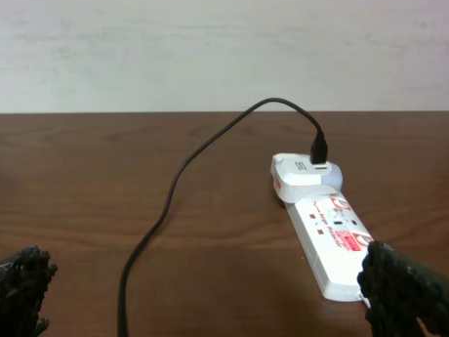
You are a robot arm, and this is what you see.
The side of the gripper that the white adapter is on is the right.
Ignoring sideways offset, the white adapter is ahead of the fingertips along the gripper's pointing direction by 17.3 cm.
